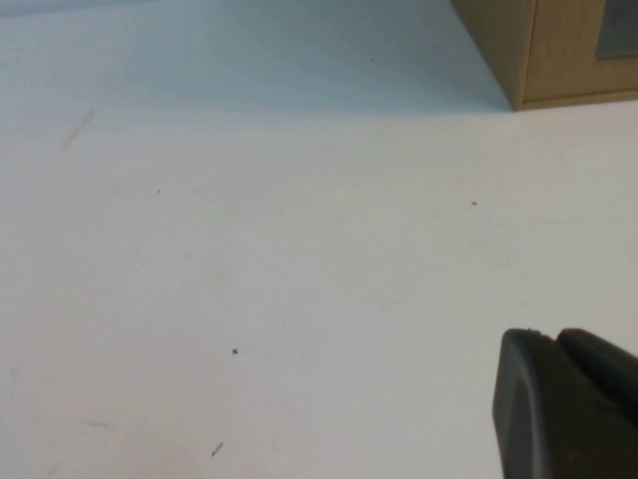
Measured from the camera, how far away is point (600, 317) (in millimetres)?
288

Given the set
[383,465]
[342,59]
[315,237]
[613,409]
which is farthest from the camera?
[342,59]

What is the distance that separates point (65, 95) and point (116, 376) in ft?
1.037

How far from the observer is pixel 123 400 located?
27.1 cm

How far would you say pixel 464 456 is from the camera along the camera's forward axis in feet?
0.788

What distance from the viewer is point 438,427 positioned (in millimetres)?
250

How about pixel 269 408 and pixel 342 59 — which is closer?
pixel 269 408

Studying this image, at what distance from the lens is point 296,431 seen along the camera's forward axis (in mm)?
253

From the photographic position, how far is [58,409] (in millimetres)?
270

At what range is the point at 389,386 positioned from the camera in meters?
0.267

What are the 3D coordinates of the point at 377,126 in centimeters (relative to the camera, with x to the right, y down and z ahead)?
(4.7, -8.8, 43.7)

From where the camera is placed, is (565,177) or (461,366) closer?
(461,366)

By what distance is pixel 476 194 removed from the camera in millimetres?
368

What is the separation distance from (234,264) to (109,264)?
0.072 metres

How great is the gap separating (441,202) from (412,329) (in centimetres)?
10.4

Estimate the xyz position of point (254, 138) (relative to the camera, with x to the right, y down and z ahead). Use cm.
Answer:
(-4.2, -7.9, 43.8)

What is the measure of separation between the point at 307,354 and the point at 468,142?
0.207 metres

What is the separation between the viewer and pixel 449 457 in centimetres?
24.0

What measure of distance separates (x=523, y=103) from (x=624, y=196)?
0.358 ft

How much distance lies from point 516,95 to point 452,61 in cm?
9.6

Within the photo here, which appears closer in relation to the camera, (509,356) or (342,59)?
(509,356)

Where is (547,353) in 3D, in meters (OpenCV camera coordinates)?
(0.039, 0.018, 0.101)

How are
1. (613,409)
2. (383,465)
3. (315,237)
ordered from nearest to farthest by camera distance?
(613,409) < (383,465) < (315,237)
